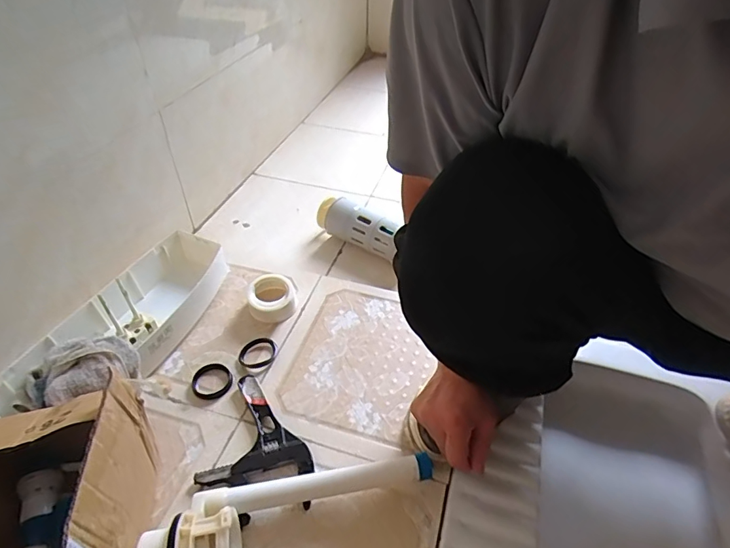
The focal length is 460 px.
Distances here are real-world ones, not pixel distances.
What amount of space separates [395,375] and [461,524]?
213 millimetres

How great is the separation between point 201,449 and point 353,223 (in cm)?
48.3

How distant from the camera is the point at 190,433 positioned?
593mm

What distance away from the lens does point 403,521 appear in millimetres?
519

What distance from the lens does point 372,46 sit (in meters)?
1.760

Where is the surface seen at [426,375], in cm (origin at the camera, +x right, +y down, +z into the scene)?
(9.0, 14.9, 66.8)

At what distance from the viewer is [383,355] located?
69.9 centimetres

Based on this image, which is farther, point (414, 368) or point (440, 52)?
point (414, 368)

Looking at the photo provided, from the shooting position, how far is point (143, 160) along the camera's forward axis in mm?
777

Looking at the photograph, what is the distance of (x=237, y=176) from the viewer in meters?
1.071

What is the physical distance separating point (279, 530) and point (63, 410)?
0.264 m

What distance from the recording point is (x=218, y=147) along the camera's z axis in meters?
0.996

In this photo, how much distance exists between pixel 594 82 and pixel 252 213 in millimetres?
868

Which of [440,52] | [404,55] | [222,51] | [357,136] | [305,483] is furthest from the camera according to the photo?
[357,136]

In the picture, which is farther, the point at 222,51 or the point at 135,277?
the point at 222,51

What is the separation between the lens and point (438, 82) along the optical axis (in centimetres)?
28.8

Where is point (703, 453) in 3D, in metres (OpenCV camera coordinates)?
(0.464, 0.245, 0.627)

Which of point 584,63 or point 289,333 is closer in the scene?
point 584,63

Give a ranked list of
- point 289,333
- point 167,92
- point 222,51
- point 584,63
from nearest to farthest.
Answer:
point 584,63 → point 289,333 → point 167,92 → point 222,51

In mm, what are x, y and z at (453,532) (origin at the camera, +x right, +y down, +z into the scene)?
(99, 289, 512)

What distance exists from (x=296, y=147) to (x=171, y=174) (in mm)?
441

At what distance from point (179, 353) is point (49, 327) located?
17.3 centimetres

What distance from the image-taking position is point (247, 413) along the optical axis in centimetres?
61.9
